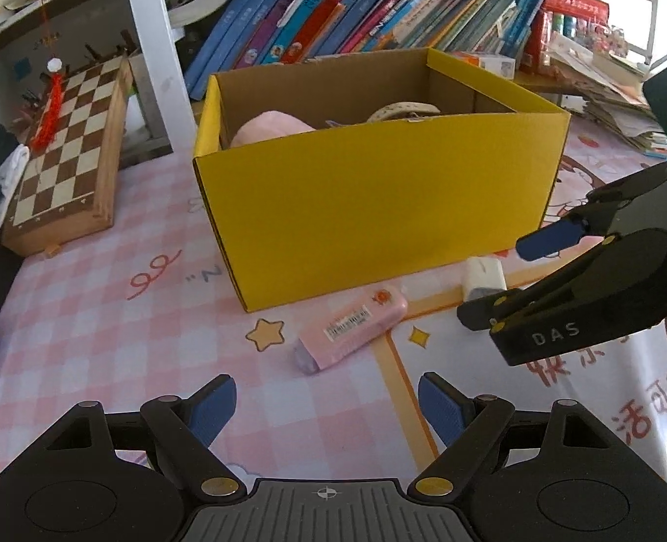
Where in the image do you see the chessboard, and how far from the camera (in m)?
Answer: (68, 149), 0.329 meters
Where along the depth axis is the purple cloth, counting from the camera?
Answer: I don't see a purple cloth.
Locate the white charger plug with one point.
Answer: (483, 273)
